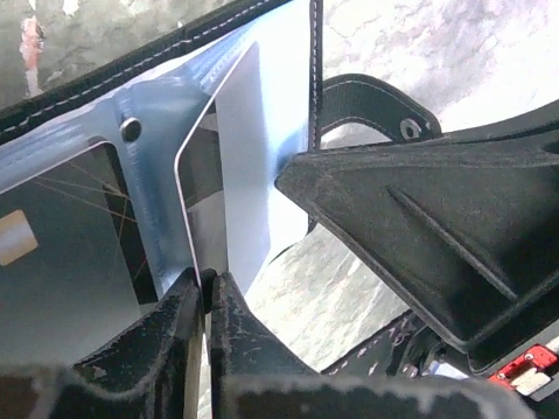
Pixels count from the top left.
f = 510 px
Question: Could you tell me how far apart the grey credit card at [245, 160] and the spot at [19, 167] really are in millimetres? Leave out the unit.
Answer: 71

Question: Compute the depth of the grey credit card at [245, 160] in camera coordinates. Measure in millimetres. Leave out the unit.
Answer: 154

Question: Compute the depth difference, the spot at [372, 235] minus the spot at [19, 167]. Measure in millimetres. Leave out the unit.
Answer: 70

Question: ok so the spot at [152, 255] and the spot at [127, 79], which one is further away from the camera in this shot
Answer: spot at [152, 255]

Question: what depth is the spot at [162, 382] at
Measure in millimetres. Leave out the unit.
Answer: 68

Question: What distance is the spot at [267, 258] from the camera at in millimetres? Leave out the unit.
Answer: 188

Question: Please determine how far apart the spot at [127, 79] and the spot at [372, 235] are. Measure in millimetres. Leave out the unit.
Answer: 92

